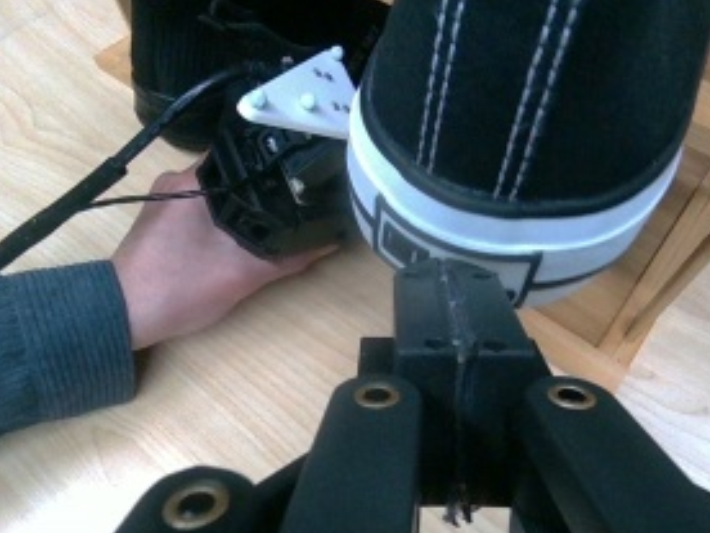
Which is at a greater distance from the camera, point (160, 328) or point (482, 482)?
Point (160, 328).
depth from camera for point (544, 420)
Approx. 2.6 in.
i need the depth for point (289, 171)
Approx. 10.7 in.
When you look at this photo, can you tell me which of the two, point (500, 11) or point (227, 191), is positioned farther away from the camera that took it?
Point (227, 191).
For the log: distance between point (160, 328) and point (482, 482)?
Approx. 9.7 in.
